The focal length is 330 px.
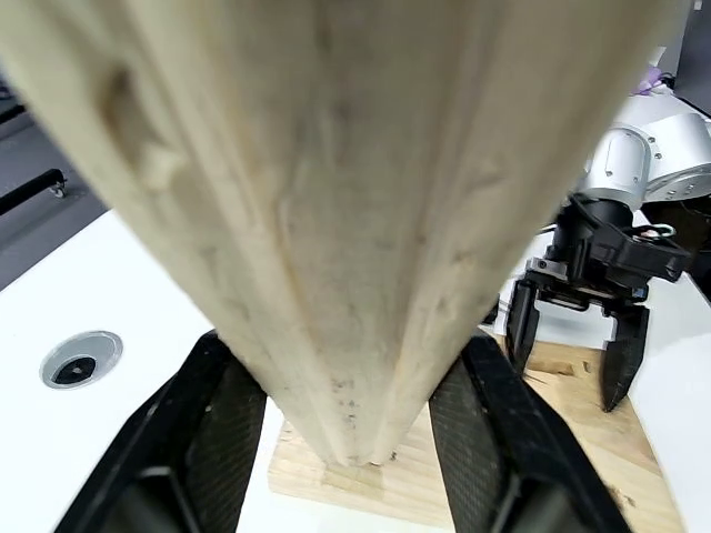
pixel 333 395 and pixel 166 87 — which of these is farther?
pixel 333 395

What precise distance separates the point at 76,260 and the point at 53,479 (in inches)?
8.58

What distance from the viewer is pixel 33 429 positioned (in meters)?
0.223

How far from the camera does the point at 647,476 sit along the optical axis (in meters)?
0.219

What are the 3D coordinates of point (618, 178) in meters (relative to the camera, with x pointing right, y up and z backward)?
(0.190, 0.081, -0.244)

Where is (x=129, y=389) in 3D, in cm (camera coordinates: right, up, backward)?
(-16.6, -7.3, -24.8)

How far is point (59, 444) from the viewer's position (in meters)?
0.218

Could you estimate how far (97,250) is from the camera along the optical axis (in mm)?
350

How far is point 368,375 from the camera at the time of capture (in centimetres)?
6.7

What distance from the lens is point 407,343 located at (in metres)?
0.060

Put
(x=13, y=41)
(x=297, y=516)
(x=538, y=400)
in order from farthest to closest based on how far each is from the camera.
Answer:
(x=297, y=516), (x=538, y=400), (x=13, y=41)

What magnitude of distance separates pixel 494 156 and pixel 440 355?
0.129ft

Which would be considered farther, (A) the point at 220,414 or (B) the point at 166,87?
(A) the point at 220,414

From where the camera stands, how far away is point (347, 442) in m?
0.104

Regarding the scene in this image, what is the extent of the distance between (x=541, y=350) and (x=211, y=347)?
0.283m

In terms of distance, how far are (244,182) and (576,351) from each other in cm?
31.8

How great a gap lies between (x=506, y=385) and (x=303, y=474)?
0.554 ft

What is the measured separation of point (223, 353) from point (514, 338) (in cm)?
24.2

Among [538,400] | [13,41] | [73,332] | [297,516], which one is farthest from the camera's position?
[73,332]

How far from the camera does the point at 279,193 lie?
3.9 cm

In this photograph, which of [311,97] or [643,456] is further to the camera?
[643,456]

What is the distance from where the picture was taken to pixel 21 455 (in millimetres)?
211

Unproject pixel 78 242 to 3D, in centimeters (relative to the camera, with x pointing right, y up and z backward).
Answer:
(-29.2, 5.0, -35.5)
